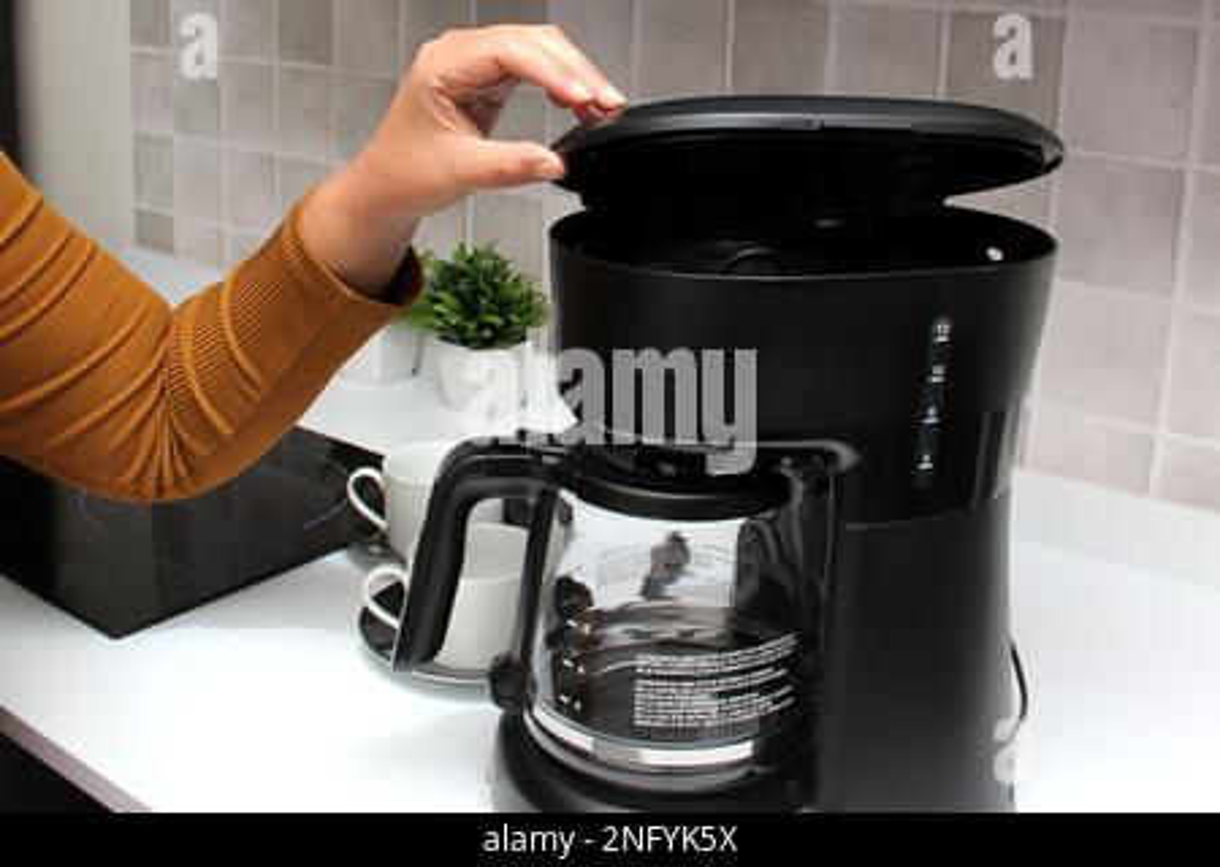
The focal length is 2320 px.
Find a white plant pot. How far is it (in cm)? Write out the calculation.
Position in the image: (483, 377)
Opposite edges: (437, 372), (527, 380)
Size in pixels = √((527 - 437)² + (380 - 372)²) = 90 px
Physical size ≈ 6.5 cm
Distance = focal length × physical size / size in pixels = 2320 × 6.5 / 90 = 167.6 cm
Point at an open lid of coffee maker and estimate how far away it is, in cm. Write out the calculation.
Position in the image: (801, 153)
Opposite edges: (567, 158), (1061, 147)
Size in pixels = √((1061 - 567)² + (158 - 147)²) = 494 px
Physical size ≈ 22.6 cm
Distance = focal length × physical size / size in pixels = 2320 × 22.6 / 494 = 106.1 cm
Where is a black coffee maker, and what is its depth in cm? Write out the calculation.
Position in the image: (828, 494)
Opposite edges: (687, 808), (855, 104)
Size in pixels = √((855 - 687)² + (808 - 104)²) = 724 px
Physical size ≈ 33.9 cm
Distance = focal length × physical size / size in pixels = 2320 × 33.9 / 724 = 108.6 cm
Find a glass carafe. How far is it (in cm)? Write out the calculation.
Position in the image: (643, 610)
Opposite edges: (427, 518), (811, 681)
Size in pixels = √((811 - 427)² + (681 - 518)²) = 417 px
Physical size ≈ 20.3 cm
Distance = focal length × physical size / size in pixels = 2320 × 20.3 / 417 = 112.9 cm
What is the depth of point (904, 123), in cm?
100.9
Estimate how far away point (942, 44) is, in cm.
144.7
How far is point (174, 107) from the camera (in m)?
2.031
